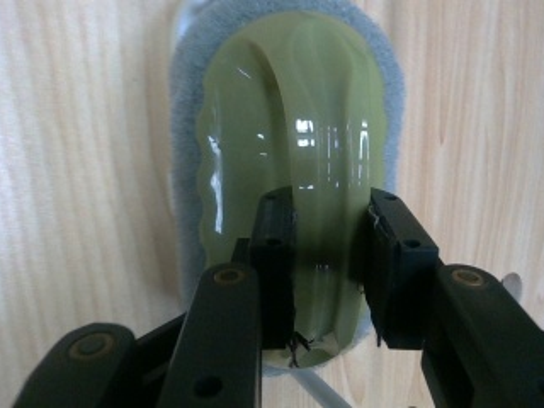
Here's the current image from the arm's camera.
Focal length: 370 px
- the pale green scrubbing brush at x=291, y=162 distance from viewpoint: 91 mm.
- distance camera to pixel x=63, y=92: 128 mm.
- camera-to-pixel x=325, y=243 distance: 94 mm.
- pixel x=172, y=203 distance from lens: 153 mm.
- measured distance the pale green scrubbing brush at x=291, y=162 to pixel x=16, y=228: 101 mm.
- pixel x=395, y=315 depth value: 78 mm.
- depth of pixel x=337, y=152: 90 mm.
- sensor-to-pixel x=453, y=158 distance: 234 mm.
